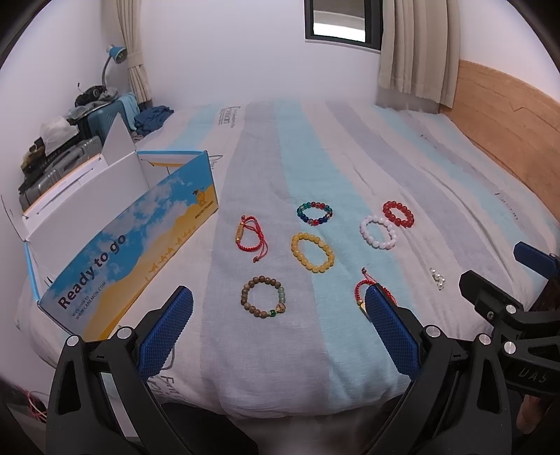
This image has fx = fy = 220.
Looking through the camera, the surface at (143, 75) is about 0.828 m away.
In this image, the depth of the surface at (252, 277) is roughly 0.293 m.
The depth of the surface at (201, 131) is 0.854 m.
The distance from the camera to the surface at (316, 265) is 0.311 m.
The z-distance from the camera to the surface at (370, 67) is 0.980 m.
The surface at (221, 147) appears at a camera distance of 0.696 m.
